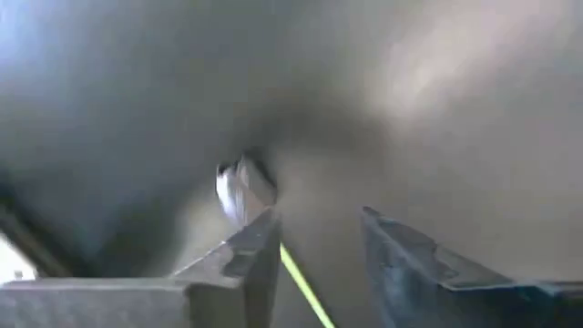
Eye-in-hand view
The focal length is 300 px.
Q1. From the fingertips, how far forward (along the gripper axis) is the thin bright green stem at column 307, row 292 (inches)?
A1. 3.8

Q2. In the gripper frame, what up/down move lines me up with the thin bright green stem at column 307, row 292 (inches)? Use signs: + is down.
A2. 4.9

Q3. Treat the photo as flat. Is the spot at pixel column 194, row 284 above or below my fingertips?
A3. below

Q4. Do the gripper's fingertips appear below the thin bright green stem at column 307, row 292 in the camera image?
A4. no

